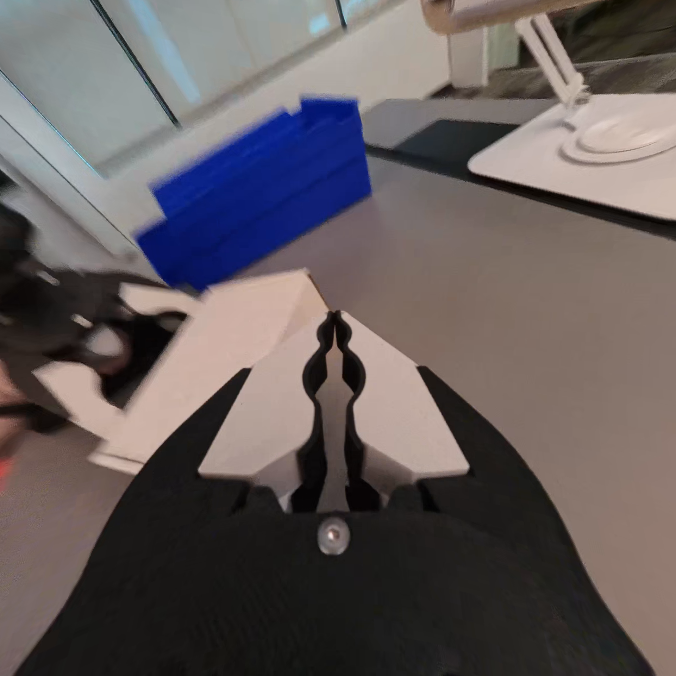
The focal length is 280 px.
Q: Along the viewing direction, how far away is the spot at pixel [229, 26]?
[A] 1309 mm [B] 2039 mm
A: B
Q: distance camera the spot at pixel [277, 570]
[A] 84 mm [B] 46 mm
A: B
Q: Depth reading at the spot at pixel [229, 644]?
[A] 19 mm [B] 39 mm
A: B
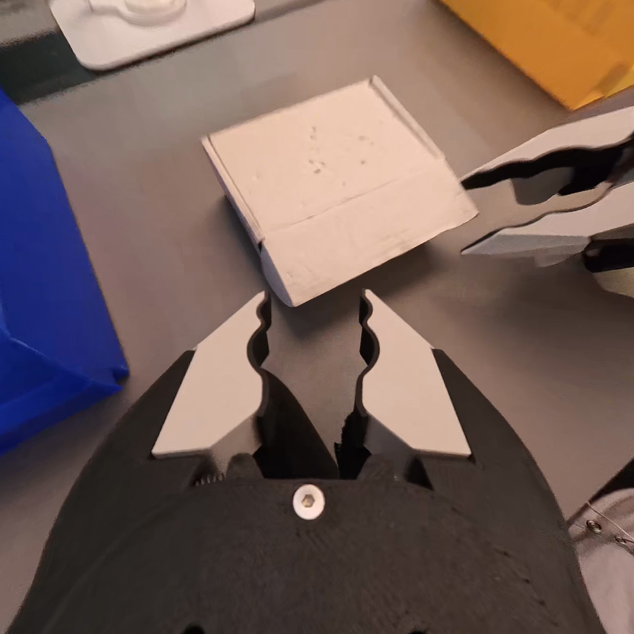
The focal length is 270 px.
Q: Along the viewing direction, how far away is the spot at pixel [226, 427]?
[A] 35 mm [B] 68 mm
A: B
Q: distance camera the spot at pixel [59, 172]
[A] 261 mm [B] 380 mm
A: A
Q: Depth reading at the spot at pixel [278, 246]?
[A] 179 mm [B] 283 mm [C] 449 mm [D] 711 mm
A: A
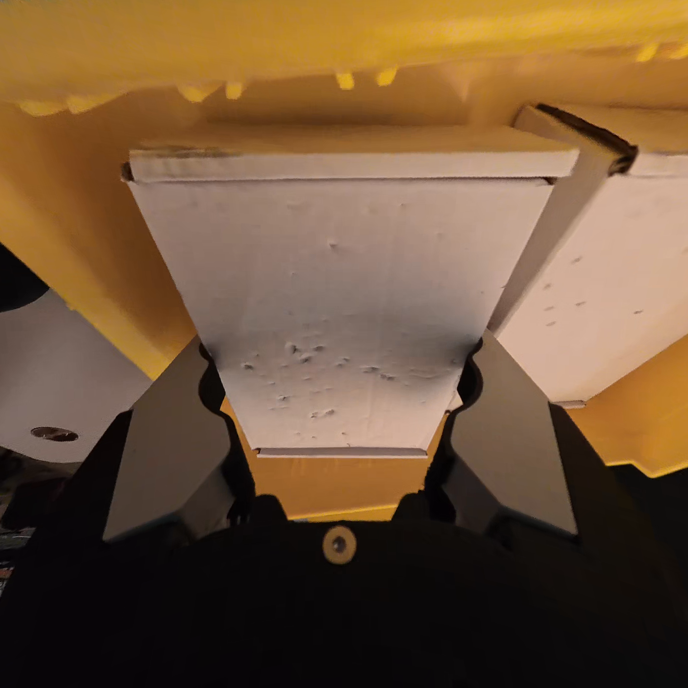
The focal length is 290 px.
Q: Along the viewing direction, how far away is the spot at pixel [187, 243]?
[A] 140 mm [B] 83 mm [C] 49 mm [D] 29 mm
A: B
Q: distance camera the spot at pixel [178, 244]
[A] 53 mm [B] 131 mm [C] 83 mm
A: C
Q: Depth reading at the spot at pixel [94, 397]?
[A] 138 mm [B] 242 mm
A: B
